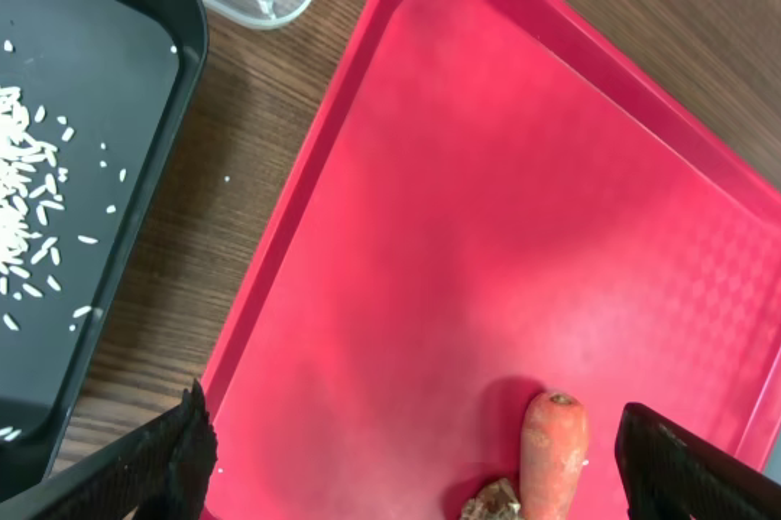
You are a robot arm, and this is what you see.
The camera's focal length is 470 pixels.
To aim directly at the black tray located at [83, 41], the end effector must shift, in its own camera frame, up.
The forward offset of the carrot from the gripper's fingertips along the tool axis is 11.0 centimeters.
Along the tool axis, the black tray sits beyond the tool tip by 10.8 centimeters.
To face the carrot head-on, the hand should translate 7.2 centimeters right and 11.3 centimeters down.
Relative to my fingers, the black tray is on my left.
